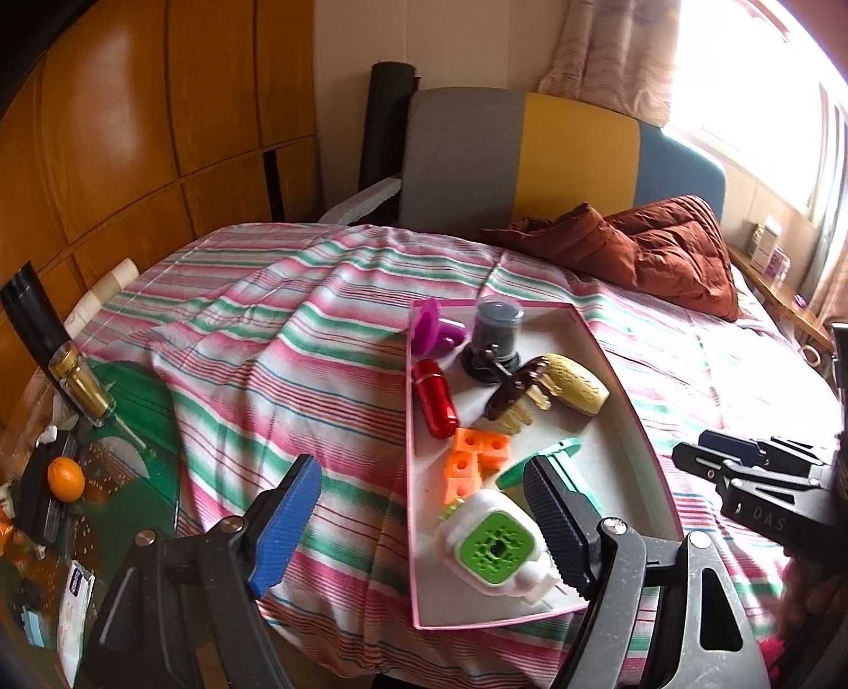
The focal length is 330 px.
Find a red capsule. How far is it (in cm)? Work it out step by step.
Position in the image: (428, 379)
Edge pixels: (419, 404), (449, 393)
Size in the image = sqrt((449 - 419)**2 + (404 - 393)**2) = 32 px
Physical size ~ 2.6 cm
Distance from the camera = focal length * physical size / size in the image = 330 * 2.6 / 32 = 26.8 cm
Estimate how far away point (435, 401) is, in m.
0.26
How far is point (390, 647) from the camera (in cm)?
15.4
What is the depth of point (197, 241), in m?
0.68
